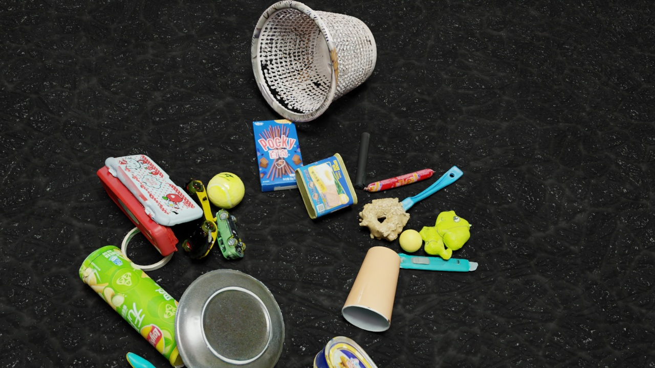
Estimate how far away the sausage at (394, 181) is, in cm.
92.0
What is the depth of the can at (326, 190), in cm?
85.9
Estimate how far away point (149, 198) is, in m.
0.744
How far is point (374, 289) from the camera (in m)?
0.729
